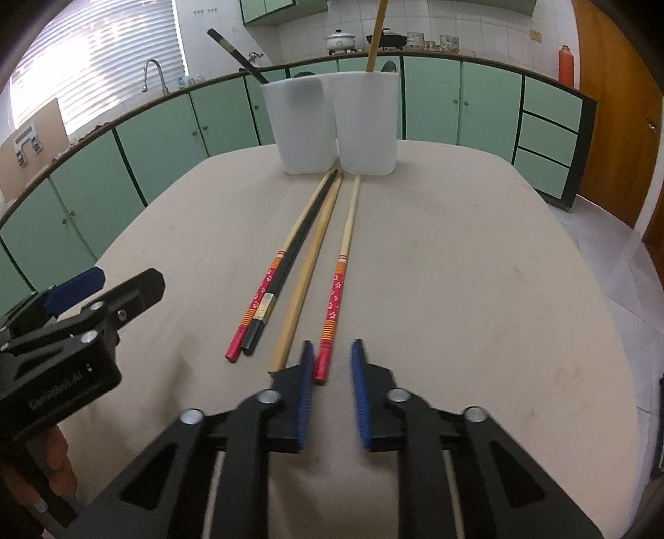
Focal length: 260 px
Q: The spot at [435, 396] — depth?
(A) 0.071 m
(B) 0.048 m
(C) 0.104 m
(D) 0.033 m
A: (C) 0.104 m
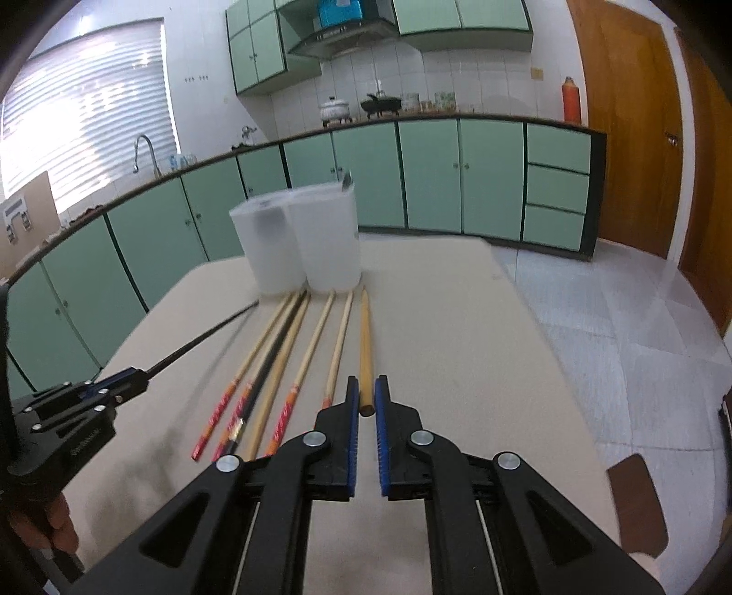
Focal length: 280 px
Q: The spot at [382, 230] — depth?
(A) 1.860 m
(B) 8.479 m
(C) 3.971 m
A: (A) 1.860 m
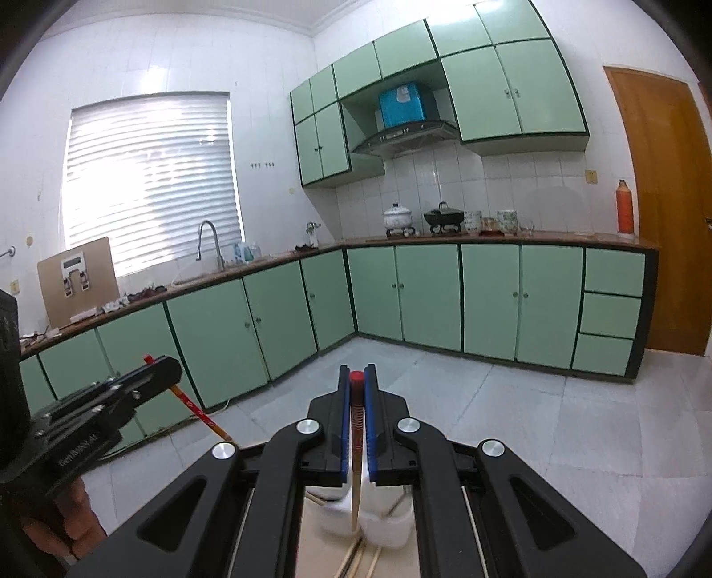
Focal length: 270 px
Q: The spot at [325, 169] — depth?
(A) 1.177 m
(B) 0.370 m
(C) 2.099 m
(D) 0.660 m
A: (C) 2.099 m
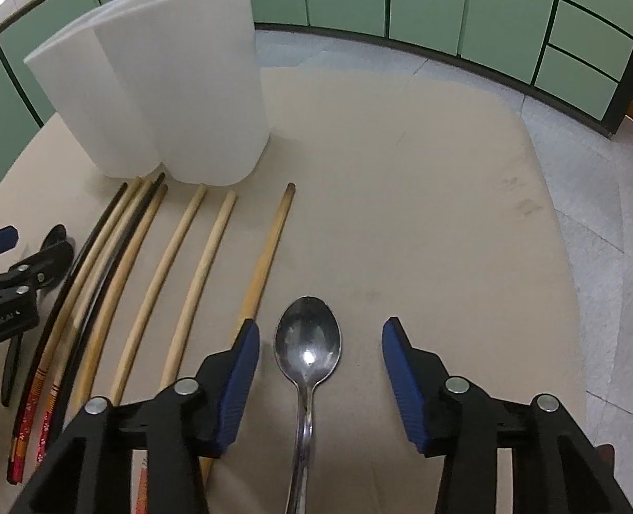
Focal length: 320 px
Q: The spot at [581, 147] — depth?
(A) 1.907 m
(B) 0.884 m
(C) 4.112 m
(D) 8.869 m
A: (B) 0.884 m
